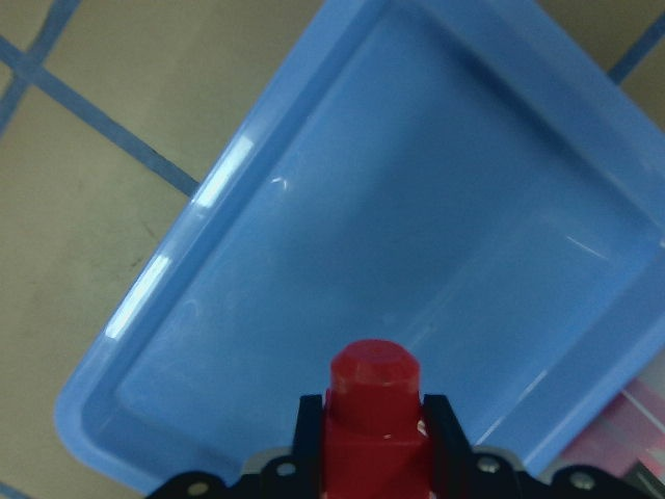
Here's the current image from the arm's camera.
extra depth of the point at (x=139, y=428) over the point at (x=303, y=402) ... 14.7 centimeters
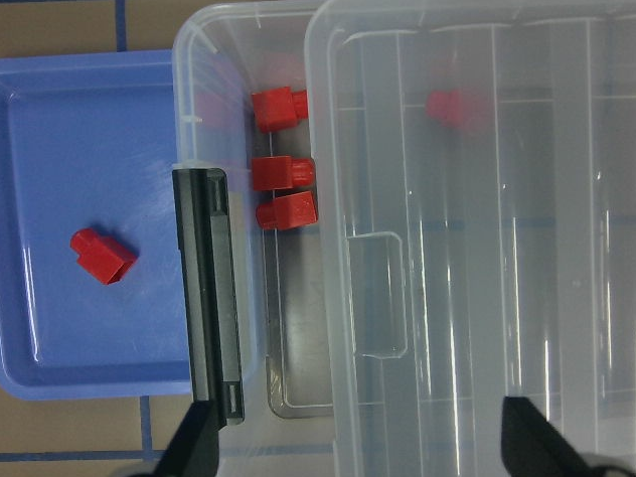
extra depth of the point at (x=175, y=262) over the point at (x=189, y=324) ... 17.0 centimeters
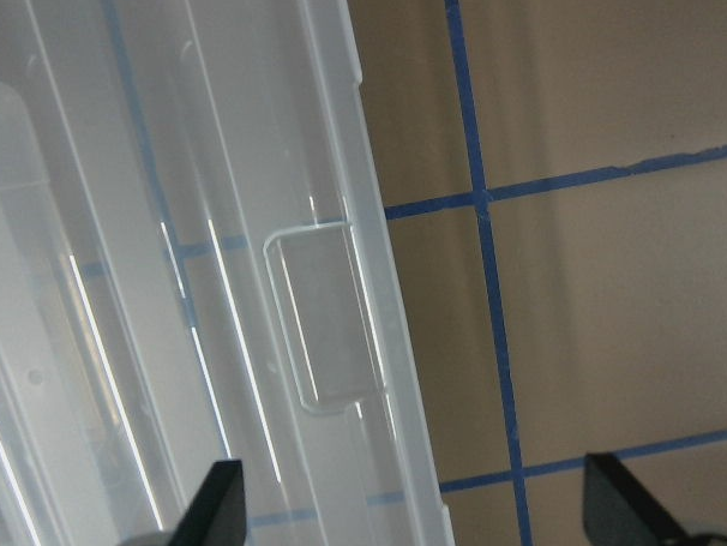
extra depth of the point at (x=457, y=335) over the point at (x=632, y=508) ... 32.8 centimeters
